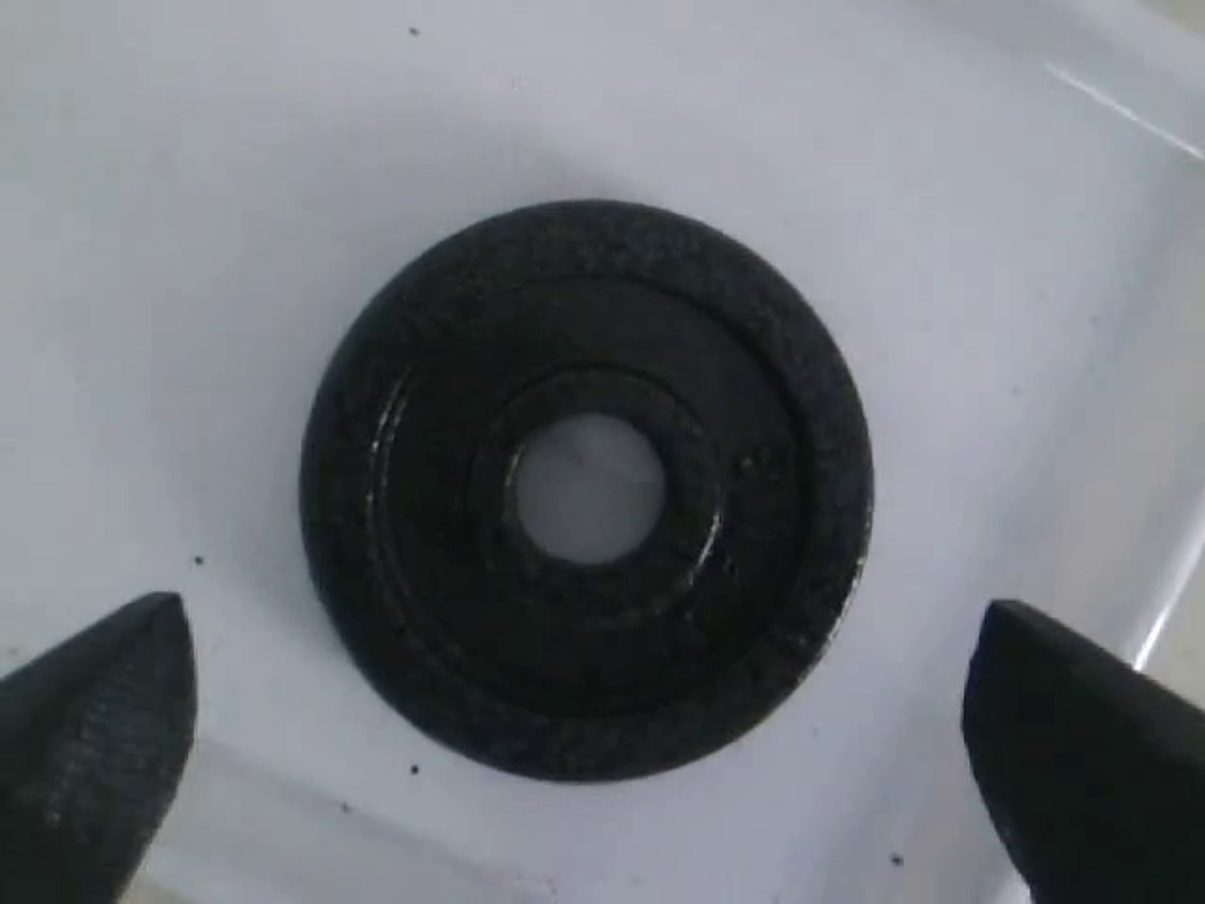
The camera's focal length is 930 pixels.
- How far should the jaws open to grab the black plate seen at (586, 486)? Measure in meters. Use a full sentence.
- The span of the black plate seen at (586, 486) from edge to edge is 0.092 m.
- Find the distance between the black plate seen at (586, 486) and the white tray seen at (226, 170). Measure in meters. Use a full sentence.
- The distance from the black plate seen at (586, 486) to the white tray seen at (226, 170) is 0.081 m.
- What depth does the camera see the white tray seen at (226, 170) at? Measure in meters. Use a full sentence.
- The white tray seen at (226, 170) sits 0.157 m from the camera.
